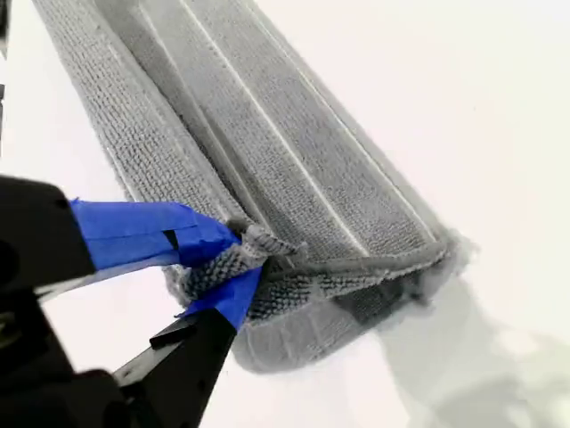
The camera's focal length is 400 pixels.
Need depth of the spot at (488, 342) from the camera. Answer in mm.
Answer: About 167 mm.
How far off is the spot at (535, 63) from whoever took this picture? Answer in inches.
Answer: About 5.7 in.
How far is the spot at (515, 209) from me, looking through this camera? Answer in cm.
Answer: About 15.6 cm.
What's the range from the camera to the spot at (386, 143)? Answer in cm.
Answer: About 18.7 cm.
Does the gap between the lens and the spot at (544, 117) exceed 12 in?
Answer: No.
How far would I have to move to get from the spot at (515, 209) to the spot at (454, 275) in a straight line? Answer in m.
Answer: About 0.037 m.
